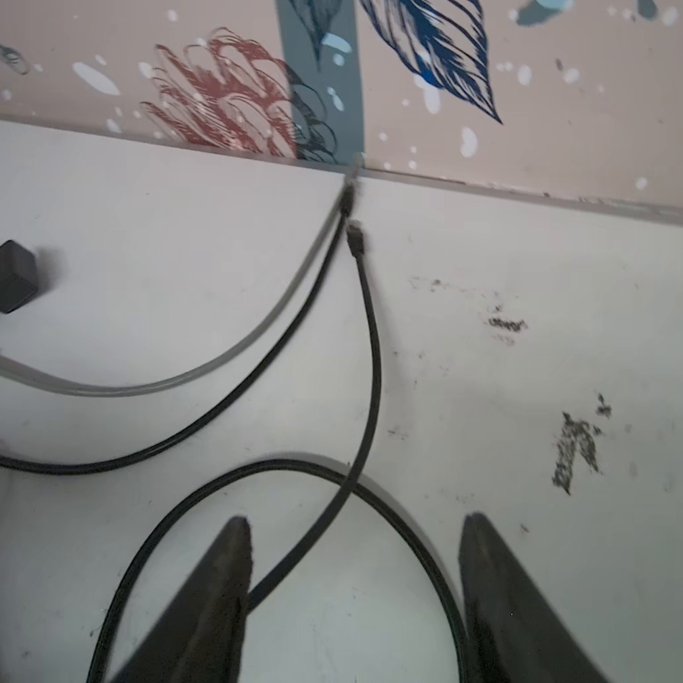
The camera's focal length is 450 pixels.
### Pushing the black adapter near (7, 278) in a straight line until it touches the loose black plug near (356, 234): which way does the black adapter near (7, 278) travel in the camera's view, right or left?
Right

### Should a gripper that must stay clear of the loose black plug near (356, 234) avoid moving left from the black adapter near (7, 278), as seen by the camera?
No

